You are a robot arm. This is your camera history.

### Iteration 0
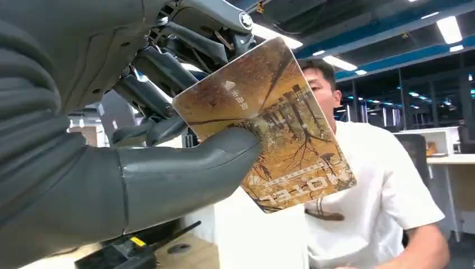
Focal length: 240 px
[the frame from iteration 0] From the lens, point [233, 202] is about 38.2 cm away.

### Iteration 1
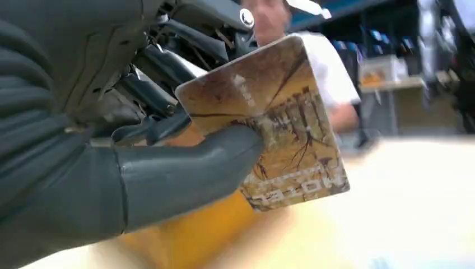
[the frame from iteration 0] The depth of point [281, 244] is 44.2 cm.

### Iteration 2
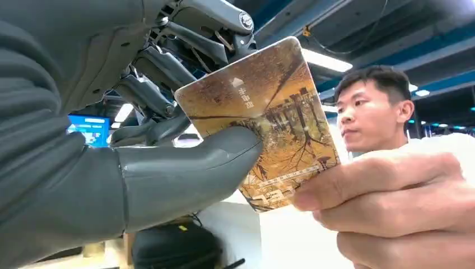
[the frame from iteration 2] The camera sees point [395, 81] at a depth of 58.9 cm.
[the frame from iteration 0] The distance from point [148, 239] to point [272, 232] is 38.3 cm.
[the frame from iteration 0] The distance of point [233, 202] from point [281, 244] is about 14.3 cm.
